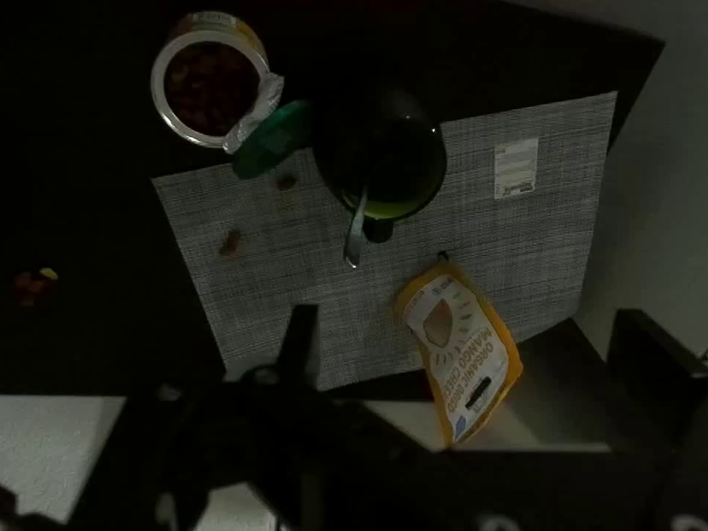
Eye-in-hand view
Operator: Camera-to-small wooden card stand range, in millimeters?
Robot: Small wooden card stand not found
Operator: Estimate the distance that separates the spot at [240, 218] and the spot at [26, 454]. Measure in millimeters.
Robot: 338 millimetres
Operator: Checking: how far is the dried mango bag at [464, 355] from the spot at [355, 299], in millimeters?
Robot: 145 millimetres
